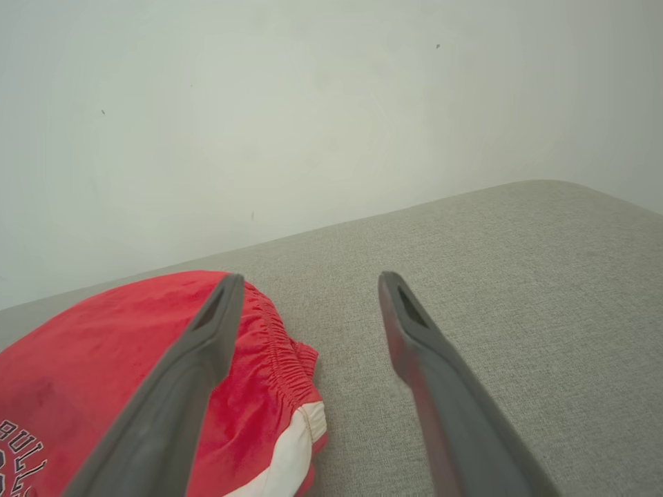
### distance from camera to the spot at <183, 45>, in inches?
about 22.2 in

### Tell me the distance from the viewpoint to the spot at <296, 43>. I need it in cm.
about 56.9 cm

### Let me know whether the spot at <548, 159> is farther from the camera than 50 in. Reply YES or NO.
NO

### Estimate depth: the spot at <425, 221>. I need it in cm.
about 43.1 cm

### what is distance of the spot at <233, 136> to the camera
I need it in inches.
about 24.3 in

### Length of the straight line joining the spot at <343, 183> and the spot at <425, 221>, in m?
about 0.260 m

